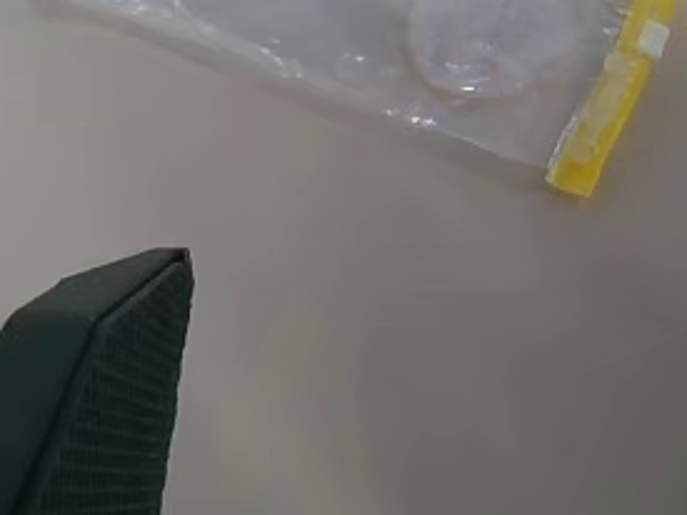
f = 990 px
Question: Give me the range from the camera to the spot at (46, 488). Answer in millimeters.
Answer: 64mm

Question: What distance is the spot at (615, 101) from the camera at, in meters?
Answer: 0.225m

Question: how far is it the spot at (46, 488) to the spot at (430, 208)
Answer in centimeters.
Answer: 14.9cm

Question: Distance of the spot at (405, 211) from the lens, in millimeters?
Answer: 205mm

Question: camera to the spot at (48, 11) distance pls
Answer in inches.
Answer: 9.1in

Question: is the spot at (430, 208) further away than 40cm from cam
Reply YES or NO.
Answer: NO

